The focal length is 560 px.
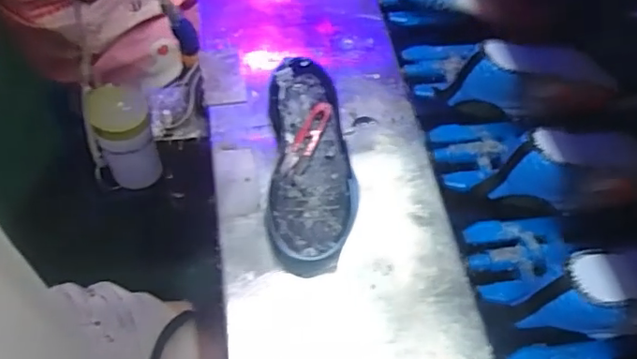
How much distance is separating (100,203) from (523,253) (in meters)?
1.044

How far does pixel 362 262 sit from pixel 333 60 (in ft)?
0.946

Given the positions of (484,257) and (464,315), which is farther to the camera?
(484,257)

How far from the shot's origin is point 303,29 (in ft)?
2.479

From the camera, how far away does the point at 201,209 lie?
1410mm

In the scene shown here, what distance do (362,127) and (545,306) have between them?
0.280 meters

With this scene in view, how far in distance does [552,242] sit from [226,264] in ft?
1.178

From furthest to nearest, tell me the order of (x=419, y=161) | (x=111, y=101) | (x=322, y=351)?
(x=111, y=101) > (x=419, y=161) > (x=322, y=351)

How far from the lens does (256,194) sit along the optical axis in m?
0.601

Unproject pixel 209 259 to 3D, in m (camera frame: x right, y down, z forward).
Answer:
(-0.254, 0.186, 1.321)

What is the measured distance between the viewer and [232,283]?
1.788ft

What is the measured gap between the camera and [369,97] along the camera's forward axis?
69.3 centimetres

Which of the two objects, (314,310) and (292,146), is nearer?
(314,310)

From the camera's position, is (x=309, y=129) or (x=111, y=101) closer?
(x=309, y=129)

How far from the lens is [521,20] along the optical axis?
79.2 cm

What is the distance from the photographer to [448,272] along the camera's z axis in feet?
1.843

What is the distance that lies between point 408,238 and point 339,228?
74 millimetres

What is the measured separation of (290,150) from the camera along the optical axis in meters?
0.609

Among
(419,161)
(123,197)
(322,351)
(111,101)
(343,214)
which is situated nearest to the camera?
(322,351)

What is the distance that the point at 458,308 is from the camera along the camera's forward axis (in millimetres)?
541

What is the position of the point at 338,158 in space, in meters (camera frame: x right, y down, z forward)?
(0.022, -0.022, 0.615)

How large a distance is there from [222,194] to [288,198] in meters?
0.076

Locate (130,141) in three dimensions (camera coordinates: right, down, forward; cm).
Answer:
(-23.7, -4.9, 72.1)
